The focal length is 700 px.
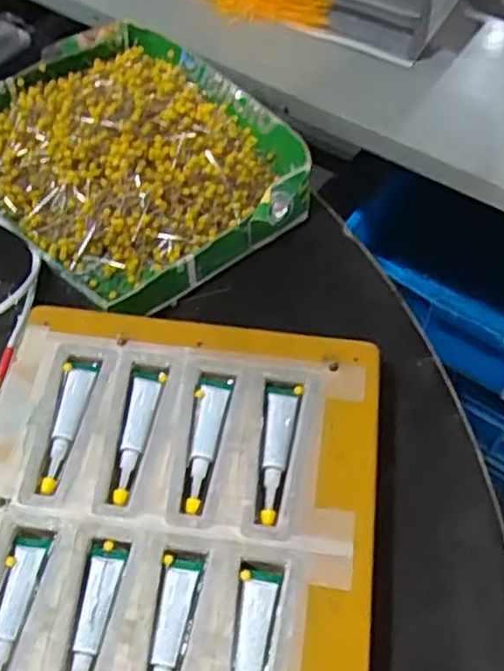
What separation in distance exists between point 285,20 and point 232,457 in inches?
18.37

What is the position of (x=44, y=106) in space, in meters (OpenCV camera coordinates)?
(-0.165, -0.182, 0.559)

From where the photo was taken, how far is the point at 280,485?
0.40 metres

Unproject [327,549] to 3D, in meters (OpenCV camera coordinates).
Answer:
(0.040, 0.115, 0.374)

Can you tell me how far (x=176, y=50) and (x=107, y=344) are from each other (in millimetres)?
298

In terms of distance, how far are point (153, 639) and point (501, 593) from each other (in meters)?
0.20

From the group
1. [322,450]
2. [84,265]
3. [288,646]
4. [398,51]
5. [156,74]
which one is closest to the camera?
[288,646]

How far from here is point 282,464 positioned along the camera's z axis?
405mm

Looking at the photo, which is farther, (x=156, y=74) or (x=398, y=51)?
(x=398, y=51)

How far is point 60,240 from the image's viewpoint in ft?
1.72

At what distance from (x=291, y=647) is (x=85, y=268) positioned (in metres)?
0.30

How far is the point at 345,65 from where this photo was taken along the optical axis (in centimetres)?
68.7

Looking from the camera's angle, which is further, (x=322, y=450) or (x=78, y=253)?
(x=78, y=253)

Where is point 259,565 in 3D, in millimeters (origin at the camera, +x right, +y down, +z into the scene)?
(4, 123, 370)

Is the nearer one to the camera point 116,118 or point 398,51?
point 116,118

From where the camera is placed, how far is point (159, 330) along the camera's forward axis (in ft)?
1.48

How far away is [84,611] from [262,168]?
363 mm

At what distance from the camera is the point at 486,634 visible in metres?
0.40

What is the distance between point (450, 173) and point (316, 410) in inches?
10.76

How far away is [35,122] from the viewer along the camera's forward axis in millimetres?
557

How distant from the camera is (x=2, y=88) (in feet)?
1.97

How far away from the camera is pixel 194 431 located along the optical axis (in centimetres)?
41.3

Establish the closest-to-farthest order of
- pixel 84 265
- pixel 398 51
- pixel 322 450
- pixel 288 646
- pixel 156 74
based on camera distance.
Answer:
pixel 288 646 → pixel 322 450 → pixel 84 265 → pixel 156 74 → pixel 398 51
